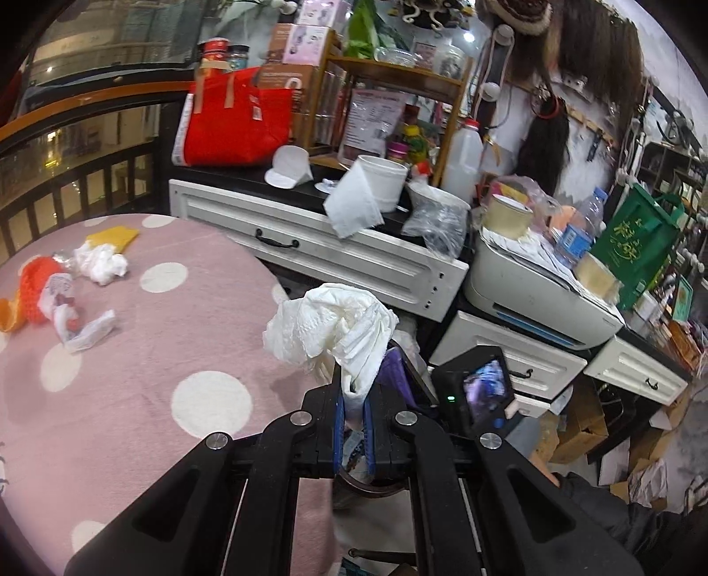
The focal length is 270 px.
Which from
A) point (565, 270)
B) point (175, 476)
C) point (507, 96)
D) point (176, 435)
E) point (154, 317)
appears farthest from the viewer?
point (507, 96)

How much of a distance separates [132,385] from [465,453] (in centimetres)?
25.7

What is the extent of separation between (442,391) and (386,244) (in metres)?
0.343

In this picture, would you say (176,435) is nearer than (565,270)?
Yes

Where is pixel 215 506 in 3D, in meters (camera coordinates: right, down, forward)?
(-0.034, 0.050, 0.044)

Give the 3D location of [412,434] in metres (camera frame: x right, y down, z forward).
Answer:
(0.016, 0.039, 0.070)

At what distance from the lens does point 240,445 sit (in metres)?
0.068

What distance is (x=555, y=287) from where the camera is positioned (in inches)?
16.20

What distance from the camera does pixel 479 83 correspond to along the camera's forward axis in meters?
0.512

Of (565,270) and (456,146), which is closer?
(565,270)

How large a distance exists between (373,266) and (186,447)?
45.4 centimetres

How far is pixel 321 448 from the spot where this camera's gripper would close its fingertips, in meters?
0.064

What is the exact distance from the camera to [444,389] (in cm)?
21.1

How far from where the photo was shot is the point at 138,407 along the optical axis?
160mm

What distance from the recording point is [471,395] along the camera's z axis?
0.206m

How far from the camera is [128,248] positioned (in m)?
0.318

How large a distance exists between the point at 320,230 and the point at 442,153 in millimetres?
325

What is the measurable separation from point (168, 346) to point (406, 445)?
0.247 meters

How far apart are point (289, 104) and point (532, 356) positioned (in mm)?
905

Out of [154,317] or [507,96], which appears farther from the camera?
[507,96]

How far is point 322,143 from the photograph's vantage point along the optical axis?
816mm

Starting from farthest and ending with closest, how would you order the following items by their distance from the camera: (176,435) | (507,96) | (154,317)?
(507,96) → (154,317) → (176,435)

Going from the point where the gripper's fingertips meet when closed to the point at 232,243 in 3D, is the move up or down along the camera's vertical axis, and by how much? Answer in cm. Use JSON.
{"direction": "up", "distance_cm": 11.9}

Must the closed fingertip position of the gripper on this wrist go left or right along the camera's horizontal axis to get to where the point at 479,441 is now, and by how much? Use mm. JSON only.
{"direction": "right", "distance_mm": 35}

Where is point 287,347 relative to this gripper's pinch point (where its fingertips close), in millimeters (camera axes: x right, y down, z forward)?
(-40, -5, 27)

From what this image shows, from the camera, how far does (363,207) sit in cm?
48.2

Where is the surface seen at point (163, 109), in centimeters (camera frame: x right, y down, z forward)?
(-85.8, -83.9, 76.1)
